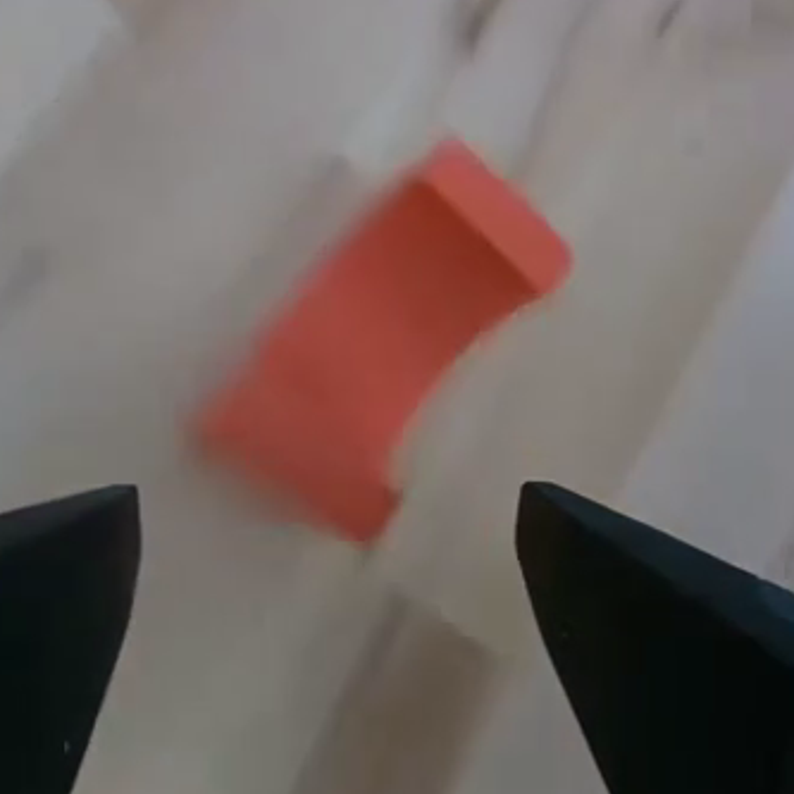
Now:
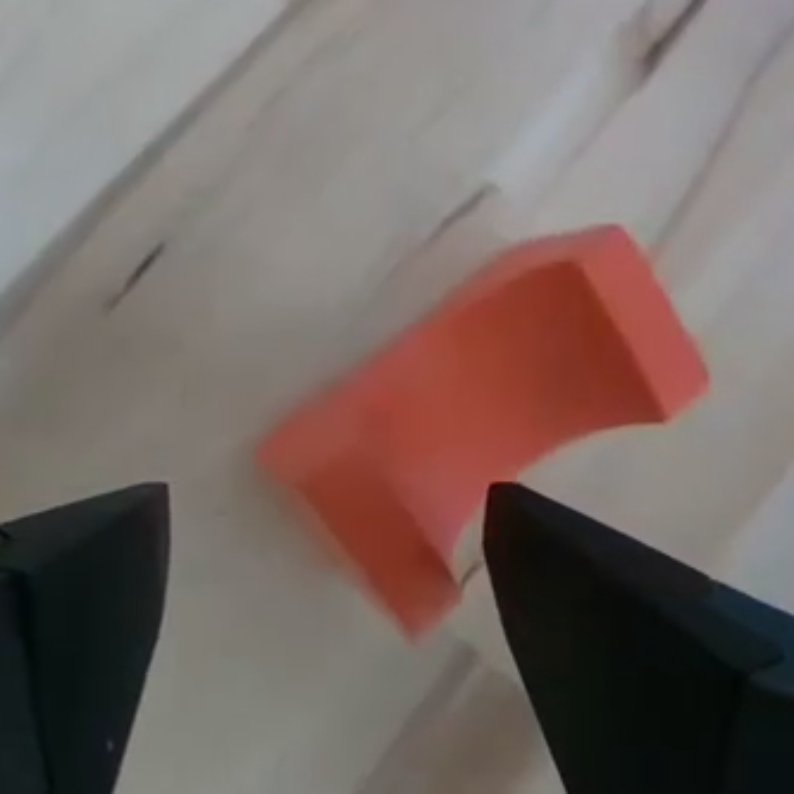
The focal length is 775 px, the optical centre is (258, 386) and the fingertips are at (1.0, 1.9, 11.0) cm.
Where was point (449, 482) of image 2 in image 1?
[372, 406]
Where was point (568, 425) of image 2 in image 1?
[463, 329]
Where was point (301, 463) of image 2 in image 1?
[232, 417]
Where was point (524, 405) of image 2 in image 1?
[423, 320]
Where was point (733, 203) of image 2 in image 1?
[576, 139]
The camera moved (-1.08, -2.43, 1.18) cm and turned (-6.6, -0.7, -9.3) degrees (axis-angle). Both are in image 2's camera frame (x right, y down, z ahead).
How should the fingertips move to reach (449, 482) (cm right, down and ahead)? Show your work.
Match in image 1: (372, 406)
Lens distortion: small
Corrected for the turn = (372, 406) rotated by (6.6, 0.7, 9.3) degrees = (384, 336)
Disparity in y = 336 − 482 = -146 px
Pixels from centre = 336 − 386 = -50 px
Depth = (focal length × move down − pixels from centre × move ahead) / disparity = (775 × (-2.43) − (-50) × 1.18) / (-146) = (-1883.25 − (-59)) / (-146) = -1824.25 / (-146) = 12.5 cm
Right of the camera = (x − centre x) × depth / focal length = (449 − 258) × 12.5 / 775 = 3.1 cm
Down from the camera = (y − centre y) × depth / focal length = (482 − 386) × 12.5 / 775 = 1.5 cm
From the fingertips = (right, down, depth) − fingertips = (3.1, 1.5, 12.5) − (1.0, 1.9, 11.0) = (2.1, -0.4, 1.5) cm
Between the fingers? no
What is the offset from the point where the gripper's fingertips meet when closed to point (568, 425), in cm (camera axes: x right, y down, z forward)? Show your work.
Match in image 1: (463, 329)
Lens distortion: small
Corrected for the turn = (463, 329) rotated by (6.6, 0.7, 9.3) degrees = (490, 274)
Disparity in y = 274 − 425 = -151 px
Pixels from centre = 274 − 386 = -112 px
Depth = (focal length × move down − pixels from centre × move ahead) / disparity = (775 × (-2.43) − (-112) × 1.18) / (-151) = (-1883.25 − (-132.16)) / (-151) = -1751.09 / (-151) = 11.6 cm
Right of the camera = (x − centre x) × depth / focal length = (568 − 258) × 11.6 / 775 = 4.6 cm
Down from the camera = (y − centre y) × depth / focal length = (425 − 386) × 11.6 / 775 = 0.6 cm
From the fingertips = (right, down, depth) − fingertips = (4.6, 0.6, 11.6) − (1.0, 1.9, 11.0) = (3.6, -1.3, 0.6) cm
Between the fingers? maybe
